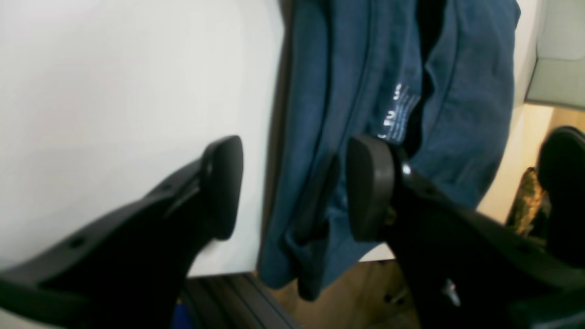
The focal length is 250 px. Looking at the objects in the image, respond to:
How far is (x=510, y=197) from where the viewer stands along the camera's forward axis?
0.717 metres

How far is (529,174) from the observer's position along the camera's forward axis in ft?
2.617

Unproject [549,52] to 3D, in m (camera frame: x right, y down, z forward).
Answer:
(0.492, -0.224, 0.474)

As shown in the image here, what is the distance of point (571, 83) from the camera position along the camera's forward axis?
1.482 ft

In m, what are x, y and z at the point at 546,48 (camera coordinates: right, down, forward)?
(0.489, -0.233, 0.476)

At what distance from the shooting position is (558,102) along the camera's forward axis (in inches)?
18.42

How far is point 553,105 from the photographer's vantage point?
47.7cm

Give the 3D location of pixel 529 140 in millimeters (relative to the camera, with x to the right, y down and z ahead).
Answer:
(604, -68, 638)

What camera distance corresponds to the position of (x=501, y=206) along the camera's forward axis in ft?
2.198

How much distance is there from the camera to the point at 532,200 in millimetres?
815

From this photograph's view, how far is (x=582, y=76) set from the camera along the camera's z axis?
1.444 ft

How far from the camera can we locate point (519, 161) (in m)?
0.648
